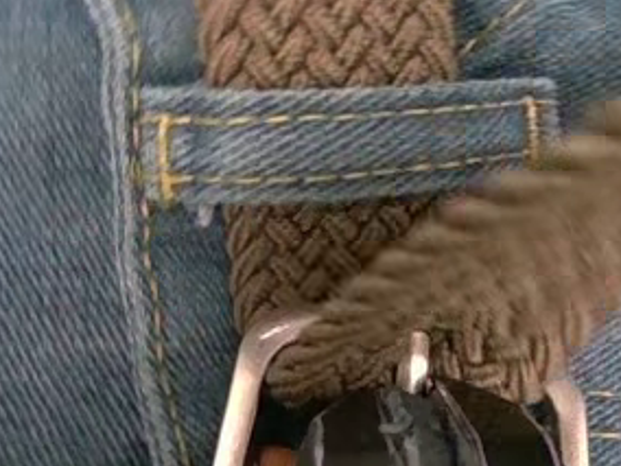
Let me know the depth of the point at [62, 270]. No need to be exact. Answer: 11cm
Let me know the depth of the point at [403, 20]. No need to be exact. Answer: 10cm
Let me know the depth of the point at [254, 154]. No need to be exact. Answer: 10cm
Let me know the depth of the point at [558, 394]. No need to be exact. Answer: 9cm
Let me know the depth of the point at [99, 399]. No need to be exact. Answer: 10cm
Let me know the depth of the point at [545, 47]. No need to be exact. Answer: 11cm
